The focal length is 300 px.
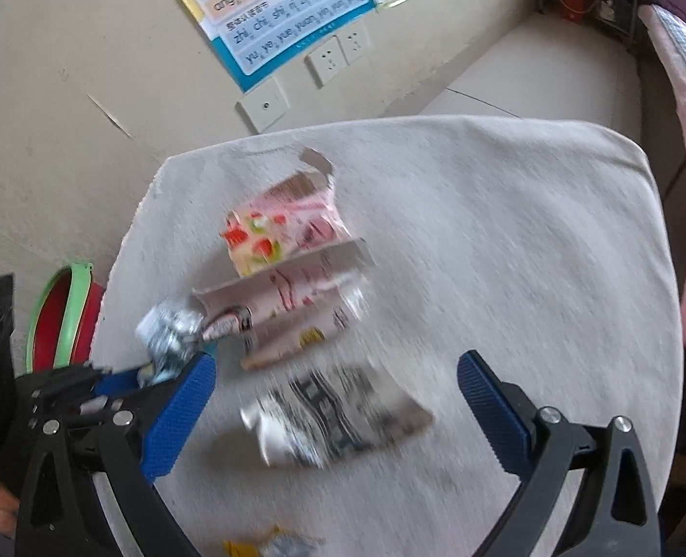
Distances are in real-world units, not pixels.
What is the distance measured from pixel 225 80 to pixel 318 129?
0.305 meters

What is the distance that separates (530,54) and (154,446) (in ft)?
5.048

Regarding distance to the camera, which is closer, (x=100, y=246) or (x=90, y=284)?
(x=90, y=284)

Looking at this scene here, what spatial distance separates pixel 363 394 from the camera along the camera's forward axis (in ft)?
0.413

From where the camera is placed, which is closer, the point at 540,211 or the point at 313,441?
the point at 313,441

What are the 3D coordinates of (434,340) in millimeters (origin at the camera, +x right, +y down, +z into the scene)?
(52, 36, 162)

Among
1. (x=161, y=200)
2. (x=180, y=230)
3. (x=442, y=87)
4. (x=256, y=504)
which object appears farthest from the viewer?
(x=442, y=87)

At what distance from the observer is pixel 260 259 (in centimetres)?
17.4

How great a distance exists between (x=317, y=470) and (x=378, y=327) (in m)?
0.097

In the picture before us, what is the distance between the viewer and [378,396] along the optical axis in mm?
120

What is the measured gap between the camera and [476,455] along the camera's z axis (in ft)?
0.431

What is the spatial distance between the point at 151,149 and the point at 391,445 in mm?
515

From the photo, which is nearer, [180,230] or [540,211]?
[540,211]

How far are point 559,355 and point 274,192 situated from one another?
0.216 metres

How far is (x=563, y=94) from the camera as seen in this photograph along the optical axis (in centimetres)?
71.3

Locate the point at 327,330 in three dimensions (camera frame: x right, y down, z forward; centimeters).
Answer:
(-0.9, 3.0, 17.1)

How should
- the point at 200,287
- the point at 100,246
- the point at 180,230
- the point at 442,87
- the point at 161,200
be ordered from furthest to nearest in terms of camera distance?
the point at 442,87
the point at 100,246
the point at 161,200
the point at 180,230
the point at 200,287

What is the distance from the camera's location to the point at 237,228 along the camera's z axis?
0.599 ft

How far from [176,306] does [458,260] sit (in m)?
0.175

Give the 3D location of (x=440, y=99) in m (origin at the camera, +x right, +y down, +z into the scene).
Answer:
(0.330, -0.593, 0.825)

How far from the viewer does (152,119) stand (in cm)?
35.2

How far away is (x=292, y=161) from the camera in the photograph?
0.805 feet

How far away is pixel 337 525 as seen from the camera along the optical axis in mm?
135
